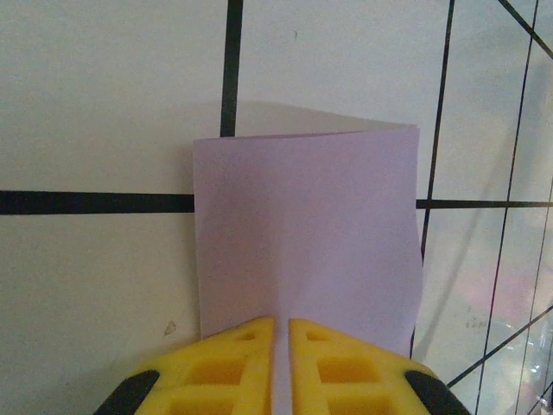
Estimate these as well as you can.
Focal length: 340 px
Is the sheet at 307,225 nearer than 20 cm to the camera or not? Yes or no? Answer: yes
